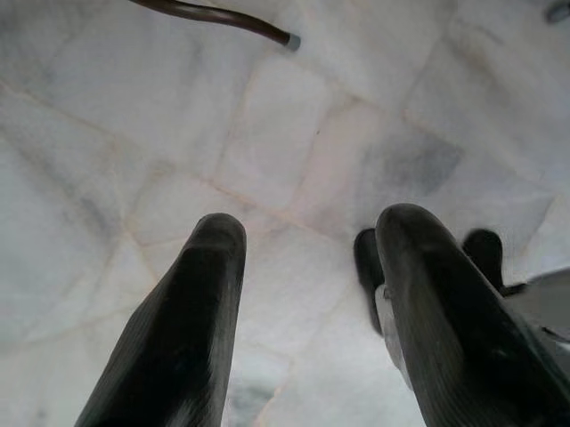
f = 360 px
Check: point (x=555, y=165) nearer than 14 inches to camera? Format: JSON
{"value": false}
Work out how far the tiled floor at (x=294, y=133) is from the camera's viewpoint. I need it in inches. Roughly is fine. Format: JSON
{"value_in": 25}
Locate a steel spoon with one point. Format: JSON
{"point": null}
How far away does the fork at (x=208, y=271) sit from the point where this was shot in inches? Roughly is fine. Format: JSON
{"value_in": null}
